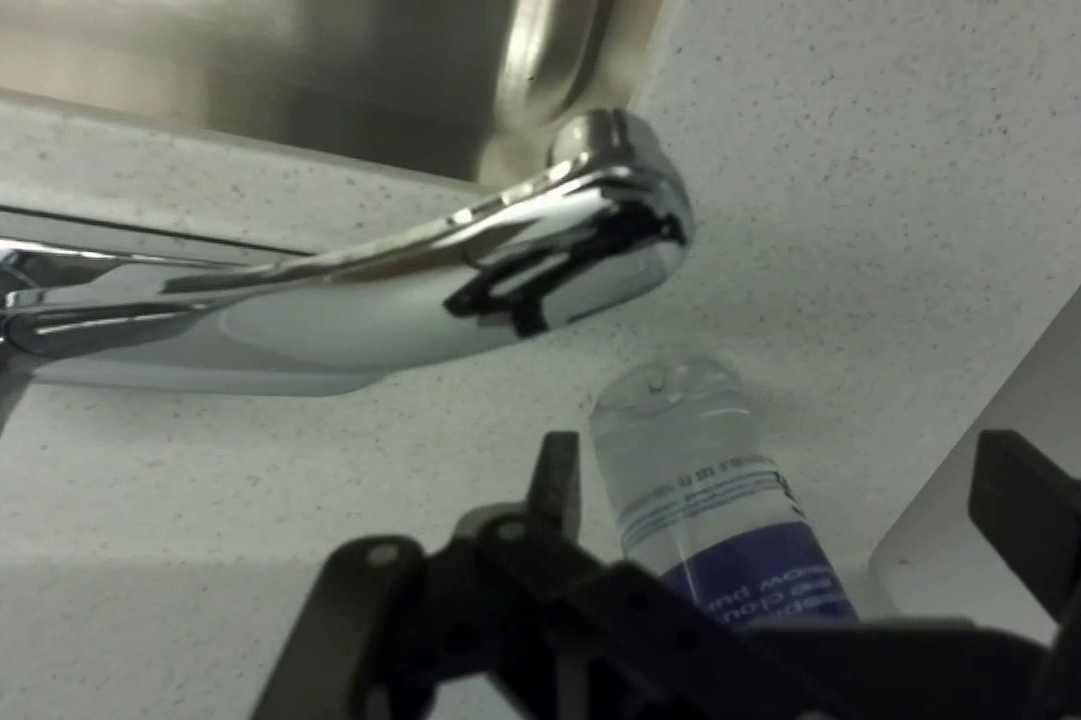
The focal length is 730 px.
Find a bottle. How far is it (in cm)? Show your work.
Pixel: (677, 440)
Opposite edges: (622, 552), (781, 475)
Apparent span = √((781 − 622)² + (552 − 475)²) = 177 px
True span ≈ 7.5 cm
Distance from the camera = focal length × true span ÷ apparent span = 730 × 7.5 ÷ 177 = 30.9 cm
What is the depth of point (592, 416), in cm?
34.5
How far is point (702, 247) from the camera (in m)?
0.300
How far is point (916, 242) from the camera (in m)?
0.324
